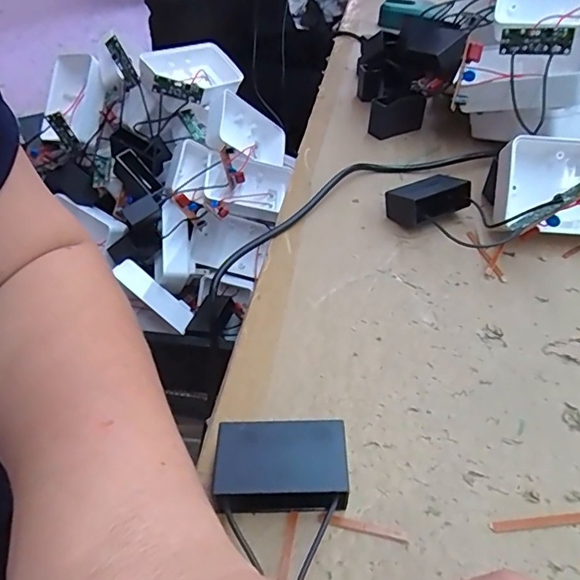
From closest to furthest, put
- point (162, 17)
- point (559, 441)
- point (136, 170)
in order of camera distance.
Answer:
point (559, 441) < point (136, 170) < point (162, 17)

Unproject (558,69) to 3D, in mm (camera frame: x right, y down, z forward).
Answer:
(181, -148, 315)

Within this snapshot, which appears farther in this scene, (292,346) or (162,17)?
(162,17)

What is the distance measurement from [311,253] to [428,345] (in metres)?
0.092

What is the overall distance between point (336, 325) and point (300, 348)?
0.078 ft

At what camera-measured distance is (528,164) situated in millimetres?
303

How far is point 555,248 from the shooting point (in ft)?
0.946

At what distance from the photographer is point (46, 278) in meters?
0.214

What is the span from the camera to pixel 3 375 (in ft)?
0.608

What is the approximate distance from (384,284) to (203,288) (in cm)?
26.7

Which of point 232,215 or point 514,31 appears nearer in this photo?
point 514,31

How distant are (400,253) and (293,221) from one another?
0.238 feet

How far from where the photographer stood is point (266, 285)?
26.7 cm

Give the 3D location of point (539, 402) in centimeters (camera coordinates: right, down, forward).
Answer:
(11.3, 5.1, 21.0)

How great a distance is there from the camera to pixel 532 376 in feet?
0.719

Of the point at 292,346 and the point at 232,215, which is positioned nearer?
the point at 292,346

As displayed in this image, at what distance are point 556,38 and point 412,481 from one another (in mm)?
296

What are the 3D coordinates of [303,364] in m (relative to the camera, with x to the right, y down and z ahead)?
(0.007, 0.035, 0.226)

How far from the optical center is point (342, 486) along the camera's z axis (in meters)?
0.165

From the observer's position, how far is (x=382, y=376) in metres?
0.220

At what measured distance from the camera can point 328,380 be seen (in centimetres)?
22.0

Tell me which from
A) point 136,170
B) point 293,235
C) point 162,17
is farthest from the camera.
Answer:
point 162,17

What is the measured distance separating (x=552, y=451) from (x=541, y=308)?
90 mm
